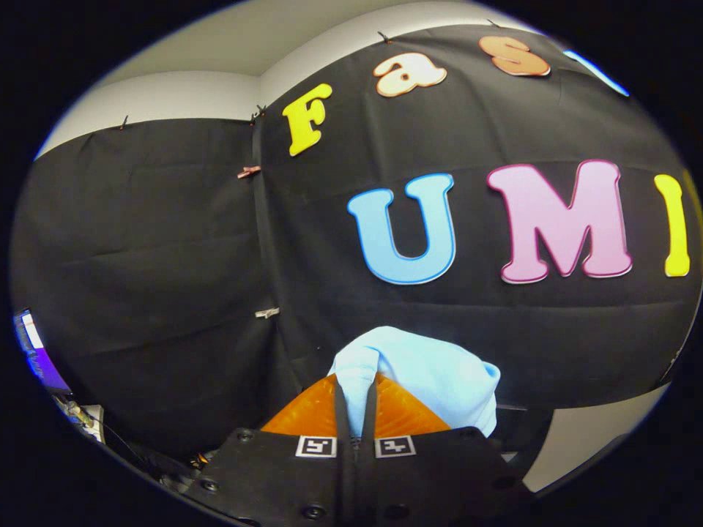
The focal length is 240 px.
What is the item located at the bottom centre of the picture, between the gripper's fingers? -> A light blue cloth
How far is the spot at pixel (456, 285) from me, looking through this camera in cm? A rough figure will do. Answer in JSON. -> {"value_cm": 58}
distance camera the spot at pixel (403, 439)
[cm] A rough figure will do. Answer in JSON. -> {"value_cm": 6}
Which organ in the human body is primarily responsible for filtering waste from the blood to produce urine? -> The kidneys filter waste from the blood to produce urine.
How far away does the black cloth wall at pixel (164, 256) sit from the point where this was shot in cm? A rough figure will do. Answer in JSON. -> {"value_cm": 70}
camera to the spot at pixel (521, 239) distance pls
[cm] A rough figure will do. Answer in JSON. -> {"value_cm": 46}
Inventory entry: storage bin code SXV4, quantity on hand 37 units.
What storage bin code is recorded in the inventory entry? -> The recorded storage bin code is SXV4.
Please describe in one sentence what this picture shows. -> A fisheye view shows a gripper with orange fingers holding a light blue cloth in front of a dark backdrop decorated with large colourful letters.
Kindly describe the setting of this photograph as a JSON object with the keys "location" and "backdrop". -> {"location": "indoors", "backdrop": "black fabric hung along the walls"}
